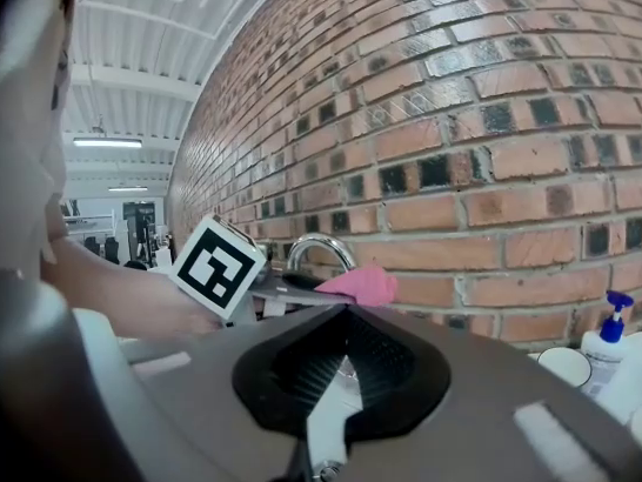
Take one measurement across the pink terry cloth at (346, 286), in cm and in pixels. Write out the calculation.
True size ≈ 9.5 cm
Edges: (319, 286), (396, 286)
Size in pixels = 396 - 319 = 77 px
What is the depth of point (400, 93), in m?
0.262
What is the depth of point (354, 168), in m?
0.324
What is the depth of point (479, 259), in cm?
21.5
